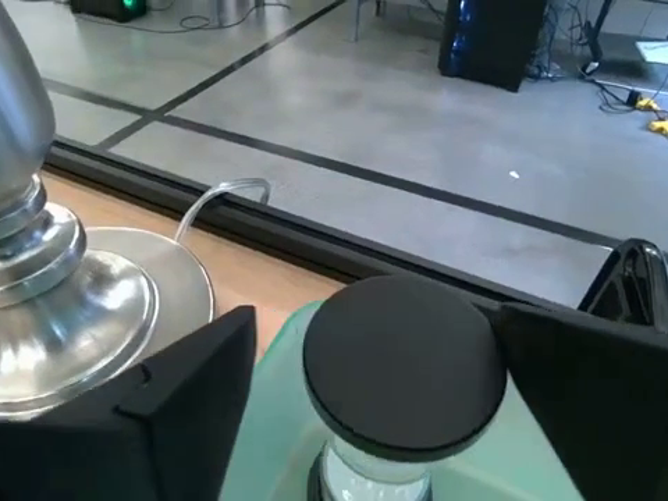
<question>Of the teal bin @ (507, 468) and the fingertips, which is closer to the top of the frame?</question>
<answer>the fingertips</answer>
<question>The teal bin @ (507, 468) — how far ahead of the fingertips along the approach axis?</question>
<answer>41 millimeters</answer>
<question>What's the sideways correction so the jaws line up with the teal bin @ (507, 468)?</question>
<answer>56 millimeters to the right</answer>
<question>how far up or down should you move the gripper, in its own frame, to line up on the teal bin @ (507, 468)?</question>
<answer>89 millimeters down</answer>
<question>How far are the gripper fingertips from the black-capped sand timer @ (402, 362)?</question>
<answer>11 millimeters</answer>
